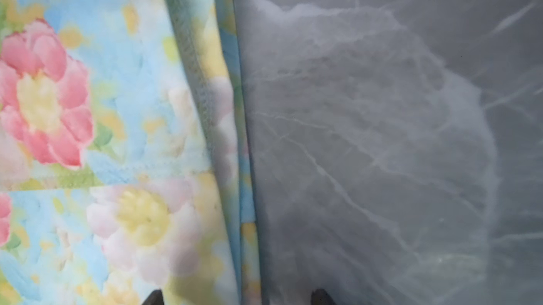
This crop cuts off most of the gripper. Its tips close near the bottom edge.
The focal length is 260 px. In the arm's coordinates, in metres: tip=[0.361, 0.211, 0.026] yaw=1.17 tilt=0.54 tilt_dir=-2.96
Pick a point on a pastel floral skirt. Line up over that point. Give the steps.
Pastel floral skirt: at (65, 182)
Spot straight below the gripper: (238, 298)
Offset right in the image ≈ -0.070 m
Offset up in the image ≈ 0.040 m
Image right, in the arm's axes = (cos(yaw), sin(yaw)) = (cos(1.17), sin(1.17)) = (0.390, 0.921)
Image up, in the arm's axes = (-sin(yaw), cos(yaw)) = (-0.921, 0.390)
Move = offset right × image right + offset up × image up = -0.070 × (0.390, 0.921) + 0.040 × (-0.921, 0.390) = (-0.064, -0.049) m
New position = tip + move = (0.361, 0.211) + (-0.064, -0.049) = (0.297, 0.162) m
Distance to move = √((-0.064)² + (-0.049)²) = 0.081 m
Lined up before moving (within 0.02 m)? 0.081 ≥ 0.02, so no
